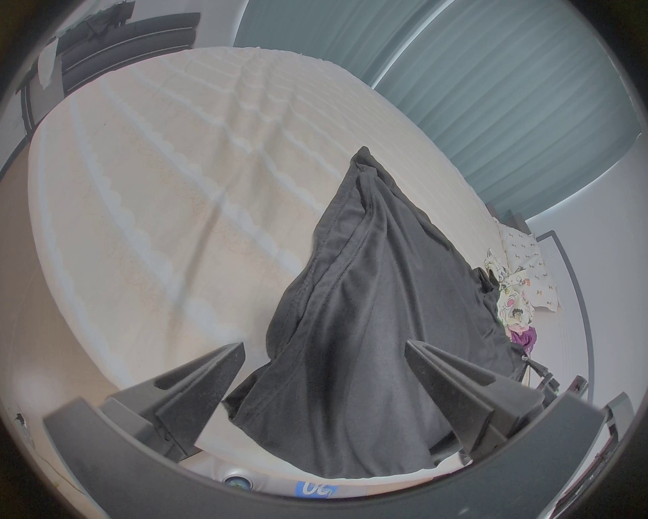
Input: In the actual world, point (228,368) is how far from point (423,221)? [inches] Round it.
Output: 13 in
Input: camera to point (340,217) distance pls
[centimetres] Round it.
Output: 19 cm
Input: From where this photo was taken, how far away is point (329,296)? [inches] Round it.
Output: 6 in
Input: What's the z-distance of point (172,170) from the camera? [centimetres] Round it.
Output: 13 cm
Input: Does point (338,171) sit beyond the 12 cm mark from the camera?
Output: Yes
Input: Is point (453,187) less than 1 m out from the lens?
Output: Yes
